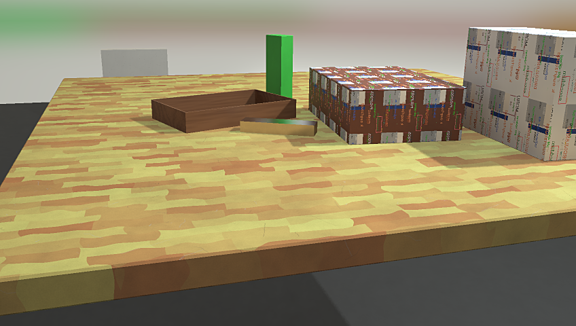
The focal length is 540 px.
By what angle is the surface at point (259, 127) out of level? 90°
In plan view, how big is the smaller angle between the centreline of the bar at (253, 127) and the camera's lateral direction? 12°
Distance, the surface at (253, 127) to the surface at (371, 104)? 18.1 centimetres
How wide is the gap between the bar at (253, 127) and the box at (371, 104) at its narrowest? 2.5 centimetres
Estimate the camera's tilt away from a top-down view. 73°
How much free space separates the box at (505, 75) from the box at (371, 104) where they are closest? 4.7 centimetres
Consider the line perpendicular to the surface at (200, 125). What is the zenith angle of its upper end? 90°
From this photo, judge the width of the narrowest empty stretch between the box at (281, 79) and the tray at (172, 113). 3.9 centimetres
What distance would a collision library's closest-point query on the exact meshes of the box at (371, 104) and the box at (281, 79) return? 6.4 centimetres
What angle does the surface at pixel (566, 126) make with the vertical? 0°
